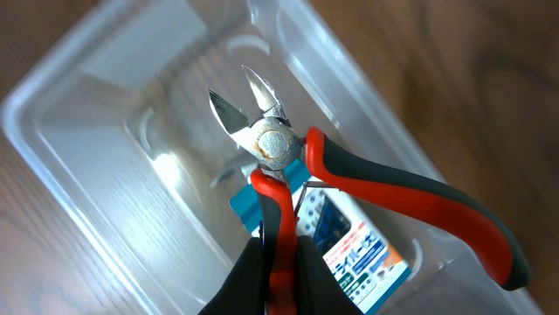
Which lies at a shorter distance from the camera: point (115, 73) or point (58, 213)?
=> Pretty sure it's point (115, 73).
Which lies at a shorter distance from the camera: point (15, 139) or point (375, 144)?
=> Pretty sure it's point (15, 139).
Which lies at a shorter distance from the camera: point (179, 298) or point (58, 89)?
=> Pretty sure it's point (58, 89).
